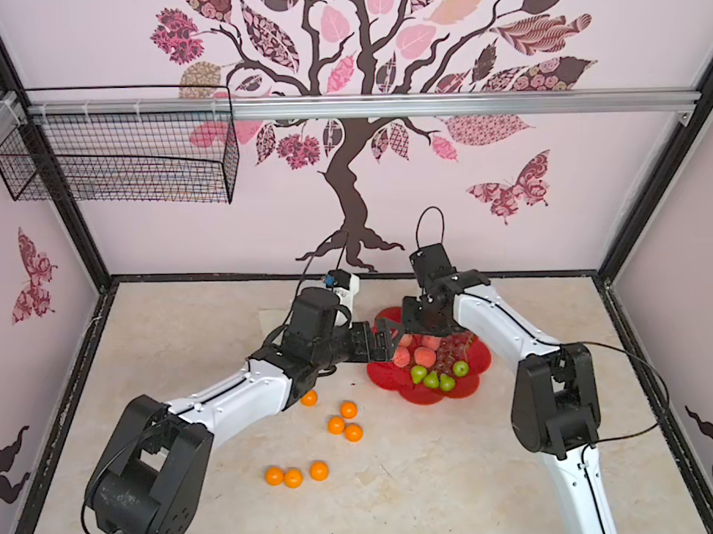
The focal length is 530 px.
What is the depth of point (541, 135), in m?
1.025
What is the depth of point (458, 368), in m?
1.034
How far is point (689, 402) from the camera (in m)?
1.039
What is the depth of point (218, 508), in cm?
89.7
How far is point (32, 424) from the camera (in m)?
0.980
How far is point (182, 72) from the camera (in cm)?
90.8
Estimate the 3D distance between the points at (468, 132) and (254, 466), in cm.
74.0
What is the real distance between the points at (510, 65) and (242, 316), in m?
0.700
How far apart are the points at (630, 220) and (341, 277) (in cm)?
72.3
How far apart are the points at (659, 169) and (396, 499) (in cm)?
81.5
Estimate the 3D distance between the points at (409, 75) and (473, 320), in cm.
45.7
